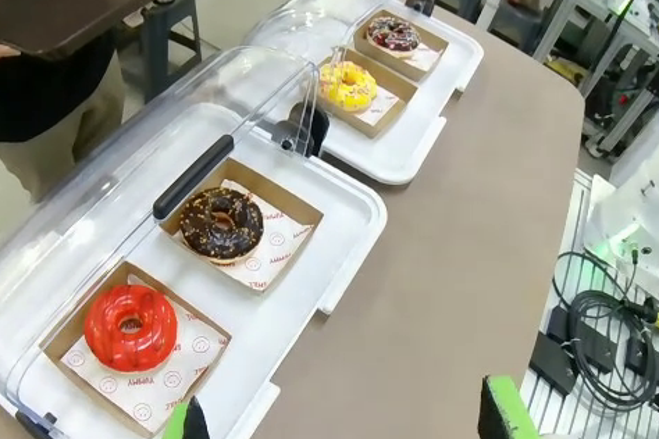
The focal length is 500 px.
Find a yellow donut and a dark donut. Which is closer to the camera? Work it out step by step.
Yellow donut: pixel (346, 85), depth ≈ 71.9 cm
Dark donut: pixel (223, 228), depth ≈ 54.9 cm
Comparison: 54.9 < 71.9
Answer: dark donut
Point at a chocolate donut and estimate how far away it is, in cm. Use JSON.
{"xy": [389, 34], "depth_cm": 79.4}
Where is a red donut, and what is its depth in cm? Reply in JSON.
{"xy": [129, 328], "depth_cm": 48.9}
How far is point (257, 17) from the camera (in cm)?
230.6
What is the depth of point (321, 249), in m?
0.586
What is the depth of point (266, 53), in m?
0.487
